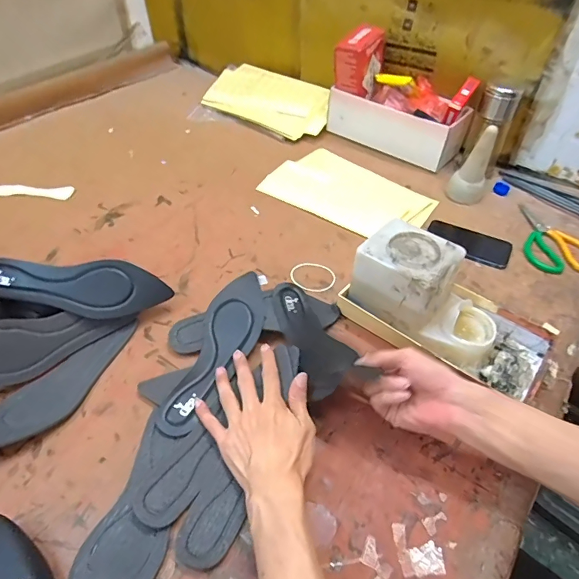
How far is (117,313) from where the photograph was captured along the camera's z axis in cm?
57.5

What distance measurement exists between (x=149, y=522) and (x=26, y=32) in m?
1.12

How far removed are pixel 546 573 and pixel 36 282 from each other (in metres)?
0.77

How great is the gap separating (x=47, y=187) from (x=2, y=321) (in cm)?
42.2

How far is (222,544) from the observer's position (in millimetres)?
391

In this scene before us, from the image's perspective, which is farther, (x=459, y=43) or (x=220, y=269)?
(x=459, y=43)

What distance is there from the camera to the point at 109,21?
1.12m

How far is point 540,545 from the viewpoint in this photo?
103.1 centimetres

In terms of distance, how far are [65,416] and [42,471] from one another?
6.6 cm

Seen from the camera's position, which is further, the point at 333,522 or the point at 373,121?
the point at 373,121

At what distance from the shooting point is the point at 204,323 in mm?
565

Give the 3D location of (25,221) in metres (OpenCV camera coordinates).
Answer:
(-0.470, -0.118, 0.756)

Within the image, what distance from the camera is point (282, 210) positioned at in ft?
2.63

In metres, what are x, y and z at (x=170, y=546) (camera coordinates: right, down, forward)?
(-0.119, 0.257, 0.396)

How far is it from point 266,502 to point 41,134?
0.98 m

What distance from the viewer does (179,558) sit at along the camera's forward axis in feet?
1.26

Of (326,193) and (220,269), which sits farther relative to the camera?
(326,193)

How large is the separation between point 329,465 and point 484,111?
2.425ft

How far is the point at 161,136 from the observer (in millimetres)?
998

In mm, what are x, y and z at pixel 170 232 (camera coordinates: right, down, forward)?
(-212, -100, 751)

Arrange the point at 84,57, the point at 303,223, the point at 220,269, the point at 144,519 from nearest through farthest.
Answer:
the point at 144,519 → the point at 220,269 → the point at 303,223 → the point at 84,57

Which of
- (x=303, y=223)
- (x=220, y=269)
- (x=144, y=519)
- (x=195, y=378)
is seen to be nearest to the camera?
(x=144, y=519)

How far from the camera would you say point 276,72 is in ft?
3.67
